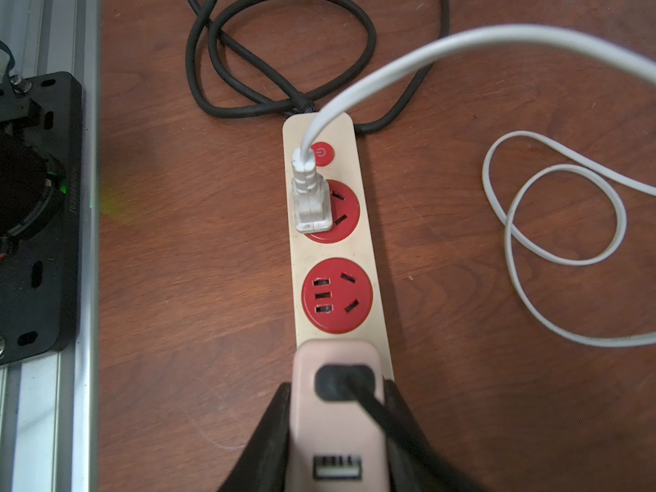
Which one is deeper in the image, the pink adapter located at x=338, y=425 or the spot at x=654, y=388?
spot at x=654, y=388
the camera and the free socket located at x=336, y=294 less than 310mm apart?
Yes.
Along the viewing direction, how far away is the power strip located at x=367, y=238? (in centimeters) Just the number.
15.0
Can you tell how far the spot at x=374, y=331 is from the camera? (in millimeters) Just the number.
136
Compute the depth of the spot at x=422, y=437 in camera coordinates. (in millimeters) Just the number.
68
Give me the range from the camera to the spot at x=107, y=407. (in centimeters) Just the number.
15.9
